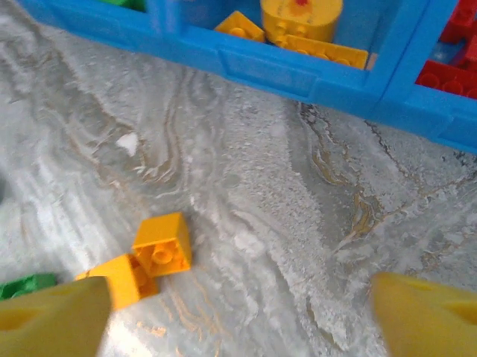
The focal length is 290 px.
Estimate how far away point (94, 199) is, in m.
0.240
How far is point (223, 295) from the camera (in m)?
0.208
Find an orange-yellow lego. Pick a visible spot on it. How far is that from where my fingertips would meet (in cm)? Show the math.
Where the fingertips would meet: at (242, 288), depth ~ 9.3 cm
Orange-yellow lego: at (161, 247), depth ~ 20.1 cm
Ahead = object depth - fingertip depth = 20.1 - 9.3 = 10.8 cm
Right of the fingertips ~ -5.5 cm
Down from the fingertips ~ 1.2 cm
Total distance = sqrt(ahead**2 + right**2 + down**2) = sqrt(10.8**2 + (-5.5)**2 + 1.2**2) = 12.2 cm
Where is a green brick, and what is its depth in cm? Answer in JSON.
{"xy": [33, 282], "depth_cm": 20.6}
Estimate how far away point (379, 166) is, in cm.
21.8
